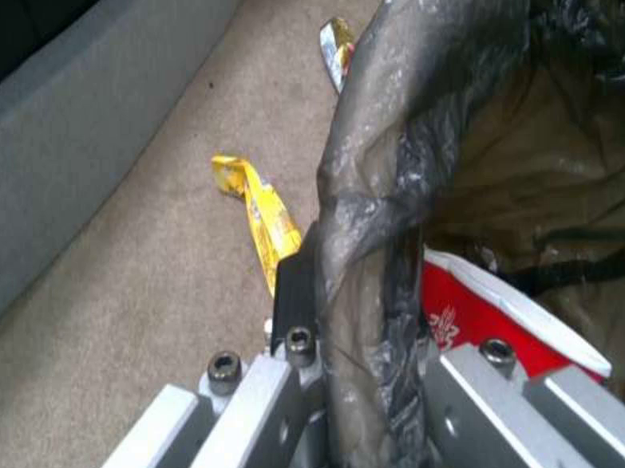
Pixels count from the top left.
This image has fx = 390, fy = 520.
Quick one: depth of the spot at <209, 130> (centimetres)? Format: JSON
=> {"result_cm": 66.8}
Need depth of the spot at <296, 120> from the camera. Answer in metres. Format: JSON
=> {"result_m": 0.692}
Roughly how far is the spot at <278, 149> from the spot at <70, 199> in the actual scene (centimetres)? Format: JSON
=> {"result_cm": 30.7}
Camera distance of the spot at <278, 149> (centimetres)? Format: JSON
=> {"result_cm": 65.2}
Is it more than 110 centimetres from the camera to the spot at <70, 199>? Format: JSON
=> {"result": false}
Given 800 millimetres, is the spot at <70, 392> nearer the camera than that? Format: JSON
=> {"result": true}
